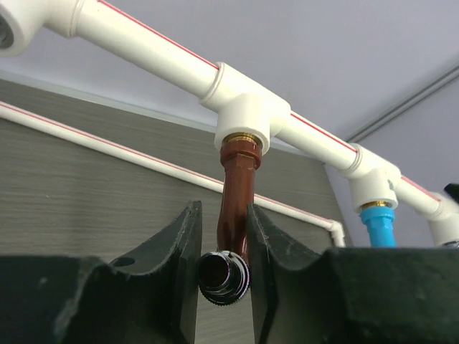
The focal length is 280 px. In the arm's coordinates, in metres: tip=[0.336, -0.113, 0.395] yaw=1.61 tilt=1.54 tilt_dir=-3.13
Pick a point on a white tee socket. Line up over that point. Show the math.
White tee socket: at (243, 107)
Spot straight below the gripper: (78, 321)
Offset right in the image: about 0.008 m
Offset up in the image: about 0.075 m
Image right, in the arm's axes = (cos(yaw), sin(yaw)) = (cos(1.61), sin(1.61)) = (-0.039, 0.999)
Image up, in the arm's axes = (-sin(yaw), cos(yaw)) = (-0.999, -0.039)
Move = offset right * image right + offset up * image up = 0.008 * (-0.039, 0.999) + 0.075 * (-0.999, -0.039) = (-0.075, 0.005) m
Target = tip + move = (0.336, -0.113) + (-0.075, 0.005) = (0.261, -0.108) m
Distance to move = sqrt((-0.075)^2 + 0.005^2) = 0.075 m
Lined up to begin with (within 0.02 m)? 0.075 >= 0.02, so no
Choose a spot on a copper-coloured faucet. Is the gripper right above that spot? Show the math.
Copper-coloured faucet: at (236, 192)
Spot straight below the gripper: (78, 321)
Offset right in the image: about 0.011 m
Offset up in the image: about 0.017 m
Image right, in the arm's axes = (cos(yaw), sin(yaw)) = (cos(1.61), sin(1.61)) = (-0.039, 0.999)
Image up, in the arm's axes = (-sin(yaw), cos(yaw)) = (-0.999, -0.039)
Move = offset right * image right + offset up * image up = 0.011 * (-0.039, 0.999) + 0.017 * (-0.999, -0.039) = (-0.017, 0.010) m
Target = tip + move = (0.336, -0.113) + (-0.017, 0.010) = (0.319, -0.103) m
Distance to move = sqrt((-0.017)^2 + 0.010^2) = 0.01972 m
Lined up (within 0.02 m)? 0.01972 < 0.02, so yes
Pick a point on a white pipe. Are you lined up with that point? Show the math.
White pipe: at (140, 37)
Spot straight below the gripper: (78, 321)
Offset right in the image: about -0.067 m (measured parallel to the ground, though from here the point appears right of the landing spot)
Offset up in the image: about 0.092 m
Image right, in the arm's axes = (cos(yaw), sin(yaw)) = (cos(1.61), sin(1.61)) = (-0.039, 0.999)
Image up, in the arm's axes = (-sin(yaw), cos(yaw)) = (-0.999, -0.039)
Move = offset right * image right + offset up * image up = -0.067 * (-0.039, 0.999) + 0.092 * (-0.999, -0.039) = (-0.089, -0.071) m
Target = tip + move = (0.336, -0.113) + (-0.089, -0.071) = (0.247, -0.184) m
Distance to move = sqrt((-0.089)^2 + (-0.071)^2) = 0.114 m
Lined up (within 0.02 m)? 0.114 >= 0.02, so no
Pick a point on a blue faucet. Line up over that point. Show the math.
Blue faucet: at (379, 224)
Spot straight below the gripper: (78, 321)
Offset right in the image: about 0.160 m
Offset up in the image: about 0.035 m
Image right, in the arm's axes = (cos(yaw), sin(yaw)) = (cos(1.61), sin(1.61)) = (-0.039, 0.999)
Image up, in the arm's axes = (-sin(yaw), cos(yaw)) = (-0.999, -0.039)
Move = offset right * image right + offset up * image up = 0.160 * (-0.039, 0.999) + 0.035 * (-0.999, -0.039) = (-0.041, 0.158) m
Target = tip + move = (0.336, -0.113) + (-0.041, 0.158) = (0.295, 0.045) m
Distance to move = sqrt((-0.041)^2 + 0.158^2) = 0.163 m
Lined up to begin with (within 0.02 m)? 0.163 >= 0.02, so no
